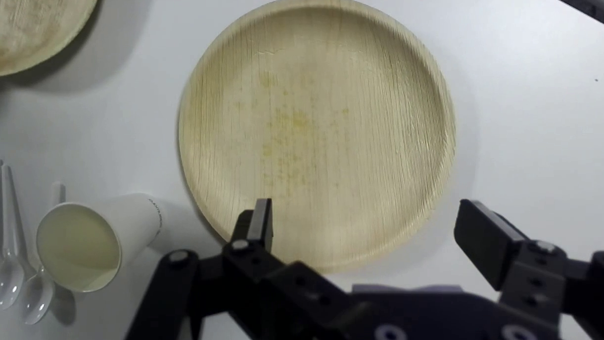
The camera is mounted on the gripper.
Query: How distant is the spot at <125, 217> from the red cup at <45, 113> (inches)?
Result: Red cup not visible
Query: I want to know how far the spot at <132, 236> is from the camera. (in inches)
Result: Approximately 12.5 in
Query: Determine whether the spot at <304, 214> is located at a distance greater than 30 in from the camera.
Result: No
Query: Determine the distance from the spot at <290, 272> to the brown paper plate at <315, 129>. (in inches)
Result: Approximately 9.5 in
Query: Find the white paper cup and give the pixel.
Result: <96, 239>
